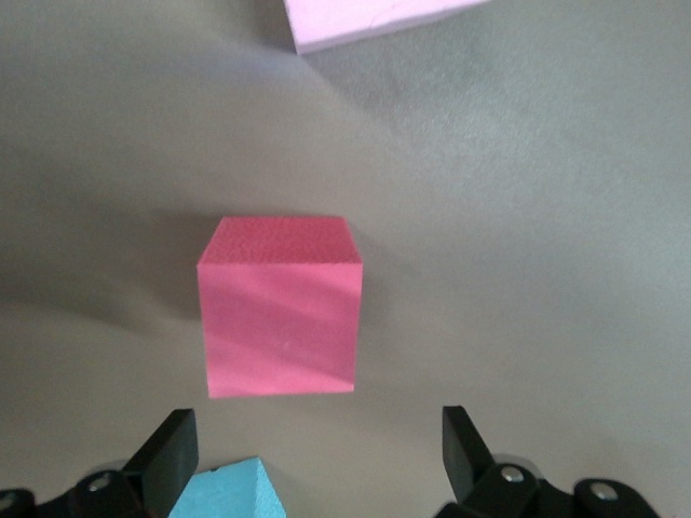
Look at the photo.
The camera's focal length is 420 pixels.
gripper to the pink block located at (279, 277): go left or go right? left
